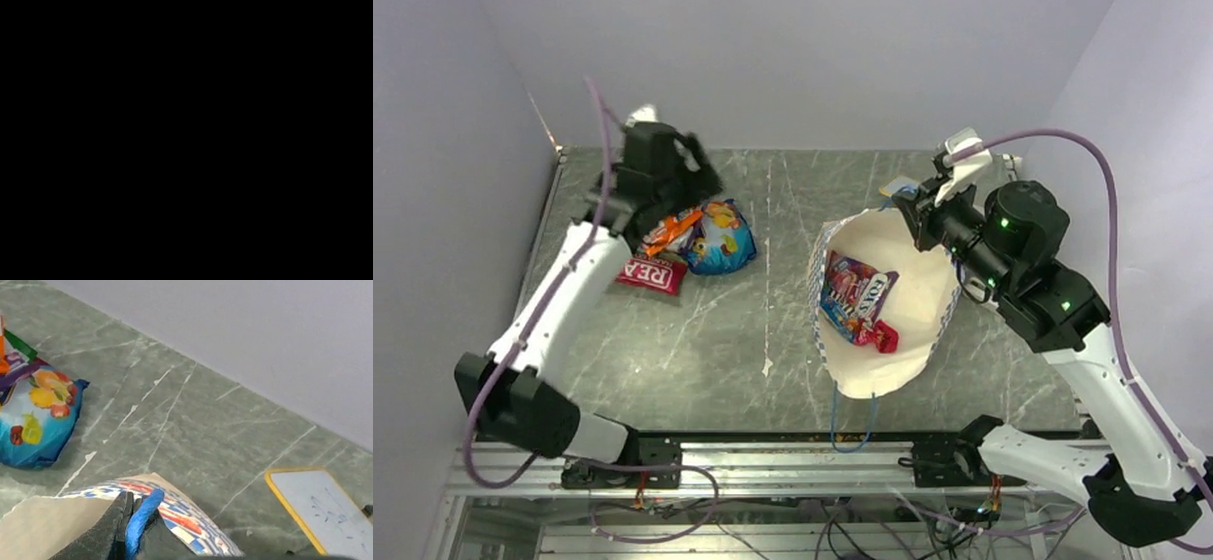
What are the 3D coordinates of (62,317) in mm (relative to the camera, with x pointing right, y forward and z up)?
(-242, 789, 199)

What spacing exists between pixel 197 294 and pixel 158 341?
0.136m

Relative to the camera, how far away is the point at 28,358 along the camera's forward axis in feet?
2.072

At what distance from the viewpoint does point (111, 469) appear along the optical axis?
1.993ft

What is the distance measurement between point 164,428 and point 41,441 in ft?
0.655

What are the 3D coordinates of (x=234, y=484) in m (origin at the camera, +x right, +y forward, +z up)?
(0.074, 0.632, -0.100)

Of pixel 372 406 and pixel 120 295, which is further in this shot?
pixel 120 295

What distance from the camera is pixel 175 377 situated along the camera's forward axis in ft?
2.445

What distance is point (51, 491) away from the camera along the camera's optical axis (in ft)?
1.861

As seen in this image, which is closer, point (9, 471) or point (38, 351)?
point (9, 471)

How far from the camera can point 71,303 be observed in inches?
32.22

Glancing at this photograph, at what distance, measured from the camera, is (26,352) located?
658 mm

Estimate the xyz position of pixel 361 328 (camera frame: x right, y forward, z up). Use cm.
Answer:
(24.4, 60.2, 12.8)

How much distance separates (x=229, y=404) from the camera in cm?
72.9

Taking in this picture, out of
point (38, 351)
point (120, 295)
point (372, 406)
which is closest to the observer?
point (372, 406)

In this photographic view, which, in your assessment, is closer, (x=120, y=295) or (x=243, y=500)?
(x=243, y=500)

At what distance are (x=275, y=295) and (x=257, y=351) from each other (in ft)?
0.345

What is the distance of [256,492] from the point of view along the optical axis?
0.630 meters

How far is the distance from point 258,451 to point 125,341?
1.070 feet

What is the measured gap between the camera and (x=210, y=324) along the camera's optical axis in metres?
0.724

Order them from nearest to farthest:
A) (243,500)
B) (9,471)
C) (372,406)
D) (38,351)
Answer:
(9,471), (243,500), (372,406), (38,351)

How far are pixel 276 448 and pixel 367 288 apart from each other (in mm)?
267

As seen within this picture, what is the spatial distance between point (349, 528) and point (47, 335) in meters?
0.601
